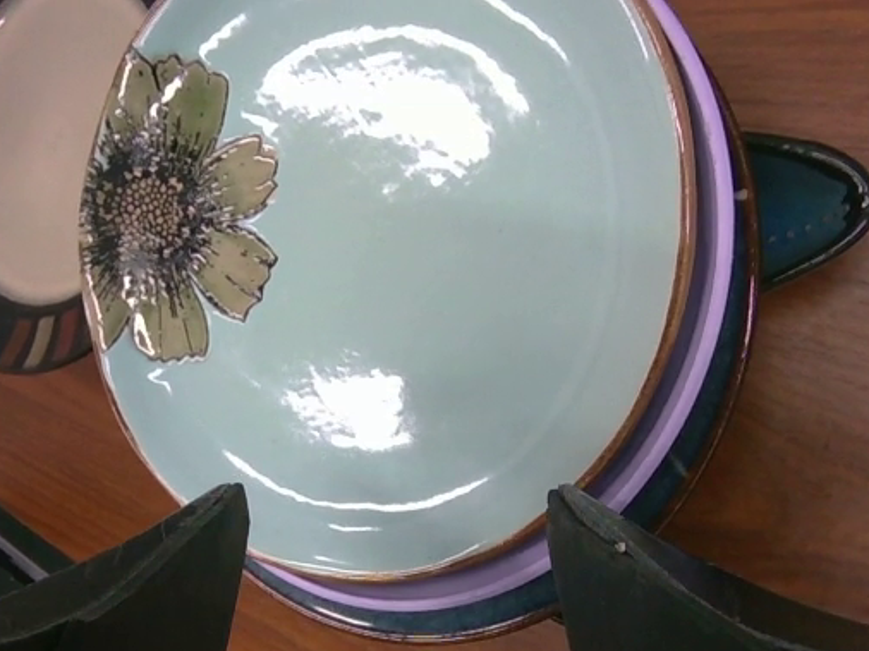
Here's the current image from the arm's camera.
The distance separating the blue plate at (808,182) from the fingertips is 13cm.
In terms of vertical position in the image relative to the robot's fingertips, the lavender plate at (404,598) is further down.
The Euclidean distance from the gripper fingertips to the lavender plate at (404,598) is 6cm.
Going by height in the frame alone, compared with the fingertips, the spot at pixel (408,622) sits lower.
